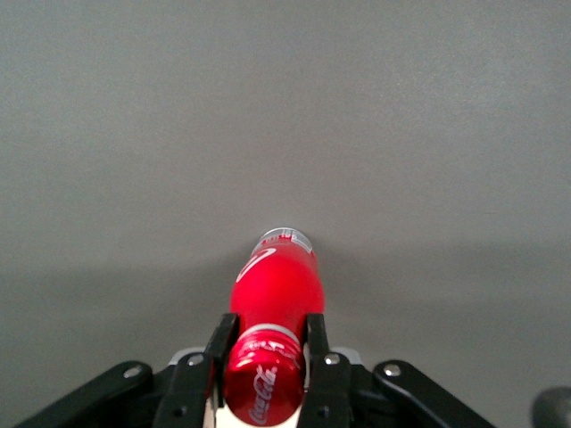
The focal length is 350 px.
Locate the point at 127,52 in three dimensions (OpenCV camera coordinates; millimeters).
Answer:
(-128, -128, 269)

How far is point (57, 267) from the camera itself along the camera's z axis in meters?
0.285

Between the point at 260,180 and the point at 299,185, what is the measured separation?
1.26 inches

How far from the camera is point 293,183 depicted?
0.285 metres

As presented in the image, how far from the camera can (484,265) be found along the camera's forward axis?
29.8 centimetres

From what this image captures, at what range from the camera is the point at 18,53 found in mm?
266

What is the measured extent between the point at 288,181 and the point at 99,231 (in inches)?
6.39

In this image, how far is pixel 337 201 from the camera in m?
0.287

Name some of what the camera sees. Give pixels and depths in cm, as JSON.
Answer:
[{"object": "dark table", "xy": [286, 115], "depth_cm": 27.8}, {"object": "bottle", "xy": [273, 351], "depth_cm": 11.9}]

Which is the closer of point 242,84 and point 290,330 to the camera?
point 290,330

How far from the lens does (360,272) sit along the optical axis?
29.4 cm

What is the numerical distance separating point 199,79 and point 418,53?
17.8cm

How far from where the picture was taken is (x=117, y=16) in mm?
266

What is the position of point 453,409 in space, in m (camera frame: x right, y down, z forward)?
(0.040, 0.048, 0.084)

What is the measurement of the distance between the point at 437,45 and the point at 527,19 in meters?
0.076

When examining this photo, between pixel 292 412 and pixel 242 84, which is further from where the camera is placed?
pixel 242 84

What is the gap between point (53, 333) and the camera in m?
0.291

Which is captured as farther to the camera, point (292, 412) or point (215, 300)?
point (215, 300)
